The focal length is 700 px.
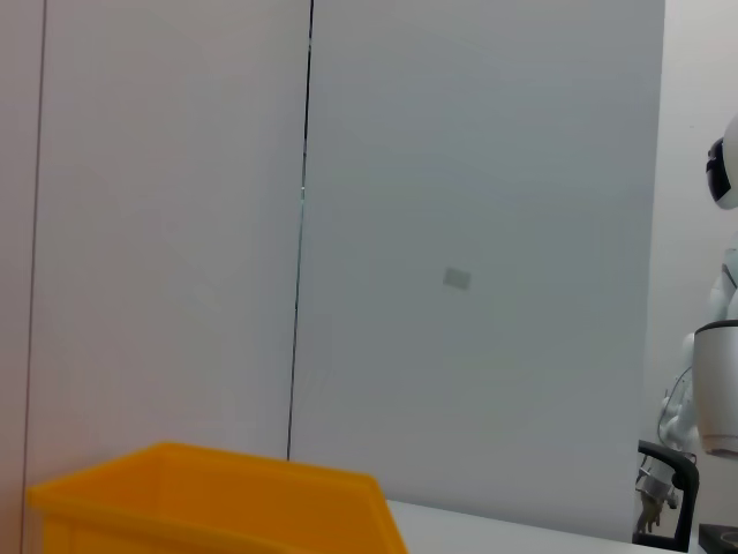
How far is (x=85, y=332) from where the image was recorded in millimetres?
540

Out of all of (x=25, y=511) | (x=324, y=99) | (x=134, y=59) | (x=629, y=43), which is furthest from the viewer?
(x=324, y=99)

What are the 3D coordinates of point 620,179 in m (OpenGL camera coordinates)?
(0.278, 0.107, -0.756)

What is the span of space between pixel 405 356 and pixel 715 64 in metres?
2.076

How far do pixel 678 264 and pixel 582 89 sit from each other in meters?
1.844

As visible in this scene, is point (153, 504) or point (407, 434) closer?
point (153, 504)

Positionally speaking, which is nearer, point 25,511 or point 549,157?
point 25,511

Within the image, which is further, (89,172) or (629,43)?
(629,43)

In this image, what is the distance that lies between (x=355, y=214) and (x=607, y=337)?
0.318 metres

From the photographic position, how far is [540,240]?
781 mm

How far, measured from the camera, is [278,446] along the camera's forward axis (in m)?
0.851

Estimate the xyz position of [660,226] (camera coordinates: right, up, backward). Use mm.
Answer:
(1023, 182, -2422)

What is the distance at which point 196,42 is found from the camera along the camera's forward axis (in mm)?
653

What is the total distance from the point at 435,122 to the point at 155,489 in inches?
19.80

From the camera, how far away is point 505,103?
793 mm

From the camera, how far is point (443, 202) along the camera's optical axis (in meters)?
0.814

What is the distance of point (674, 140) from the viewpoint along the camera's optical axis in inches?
94.75

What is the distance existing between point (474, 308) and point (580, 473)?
0.690ft

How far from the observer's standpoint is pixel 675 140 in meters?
2.405

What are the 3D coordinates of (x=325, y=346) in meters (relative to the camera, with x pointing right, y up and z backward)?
(-0.043, -0.082, -0.856)

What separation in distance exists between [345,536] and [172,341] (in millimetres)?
247

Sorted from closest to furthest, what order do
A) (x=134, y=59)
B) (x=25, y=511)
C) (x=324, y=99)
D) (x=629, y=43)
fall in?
(x=25, y=511) → (x=134, y=59) → (x=629, y=43) → (x=324, y=99)

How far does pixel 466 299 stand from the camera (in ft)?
2.639
